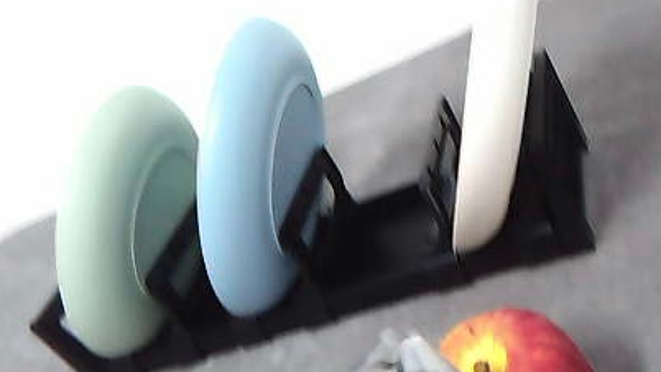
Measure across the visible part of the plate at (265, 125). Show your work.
Physical size ≈ 17.4 cm
Edges: (228, 310), (284, 29)
Apparent size = √((284 − 228)² + (310 − 29)²) = 287 px
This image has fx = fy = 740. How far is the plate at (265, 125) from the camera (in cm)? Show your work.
Depth = focal length × physical size ÷ apparent size = 740 × 17.4 ÷ 287 = 44.9 cm
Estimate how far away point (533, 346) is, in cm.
29.8
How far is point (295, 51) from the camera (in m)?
0.45
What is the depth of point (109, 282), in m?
0.48
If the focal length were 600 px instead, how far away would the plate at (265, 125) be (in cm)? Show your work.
Depth = focal length × physical size ÷ apparent size = 600 × 17.4 ÷ 287 = 36.4 cm
